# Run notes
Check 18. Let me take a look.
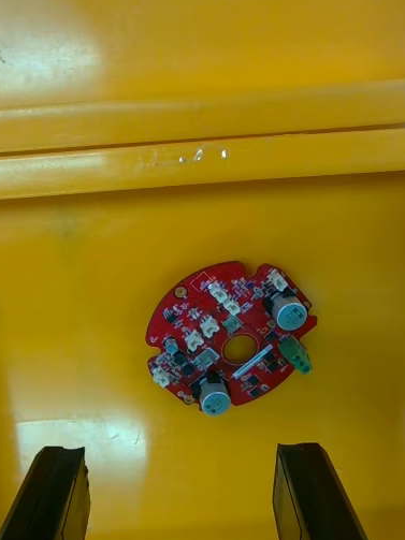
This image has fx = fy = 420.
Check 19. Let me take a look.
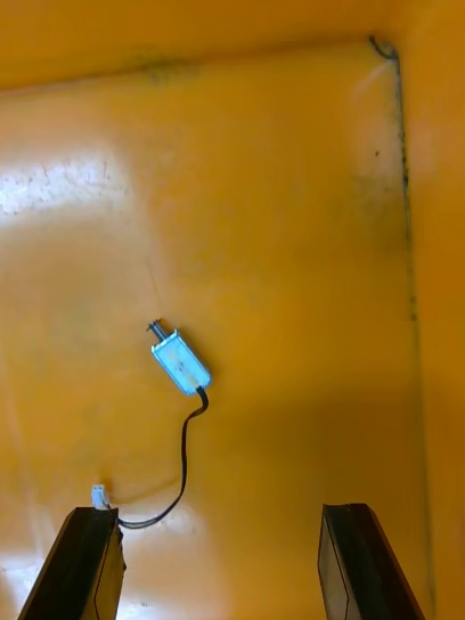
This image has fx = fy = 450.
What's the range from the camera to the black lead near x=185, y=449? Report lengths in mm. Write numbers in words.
One hundred sixty-eight millimetres.

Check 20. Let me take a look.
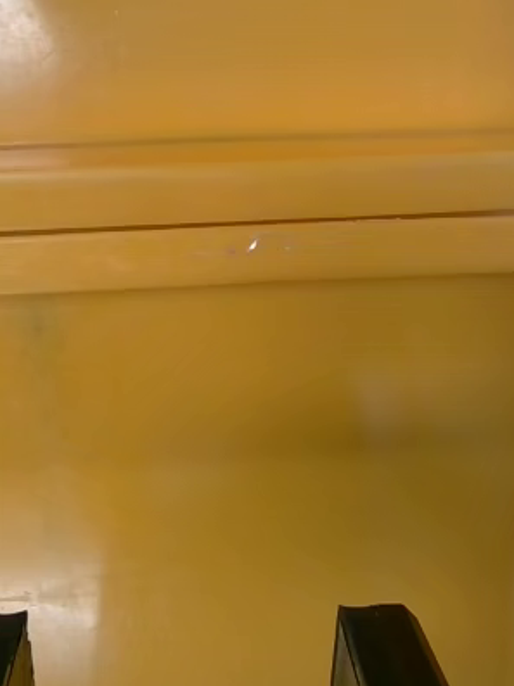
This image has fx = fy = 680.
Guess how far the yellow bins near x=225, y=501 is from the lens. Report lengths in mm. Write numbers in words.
Two hundred sixty-six millimetres.

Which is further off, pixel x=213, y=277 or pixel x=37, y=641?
Pixel x=37, y=641.

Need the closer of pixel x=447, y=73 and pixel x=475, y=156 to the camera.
Pixel x=475, y=156.

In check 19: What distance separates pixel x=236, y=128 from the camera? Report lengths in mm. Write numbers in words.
One hundred fifty millimetres.

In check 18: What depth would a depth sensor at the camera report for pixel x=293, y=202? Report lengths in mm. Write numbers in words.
Two hundred twenty-one millimetres.

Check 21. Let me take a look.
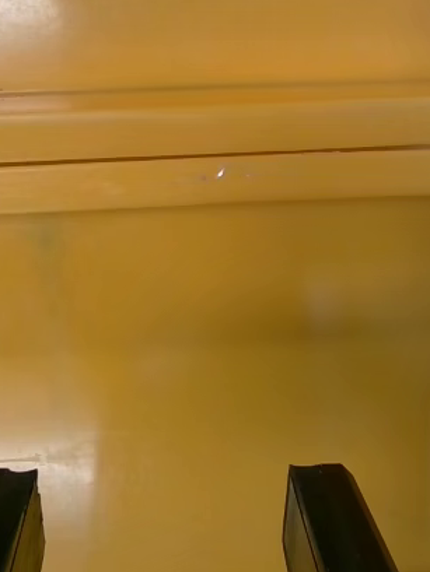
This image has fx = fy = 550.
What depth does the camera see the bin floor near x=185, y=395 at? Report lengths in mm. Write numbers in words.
Two hundred seventy-one millimetres.

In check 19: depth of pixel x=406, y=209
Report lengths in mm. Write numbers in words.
One hundred fifty-seven millimetres.

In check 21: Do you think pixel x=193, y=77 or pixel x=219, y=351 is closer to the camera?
Pixel x=193, y=77.

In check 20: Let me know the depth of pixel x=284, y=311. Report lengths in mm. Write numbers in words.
Two hundred forty-six millimetres.

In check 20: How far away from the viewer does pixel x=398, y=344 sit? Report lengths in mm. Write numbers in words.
Two hundred fifty-six millimetres.

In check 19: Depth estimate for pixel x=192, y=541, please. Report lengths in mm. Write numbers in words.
One hundred seventy-six millimetres.

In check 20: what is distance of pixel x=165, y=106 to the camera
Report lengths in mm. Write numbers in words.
Two hundred nineteen millimetres.

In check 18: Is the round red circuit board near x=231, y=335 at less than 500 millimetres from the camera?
Yes.

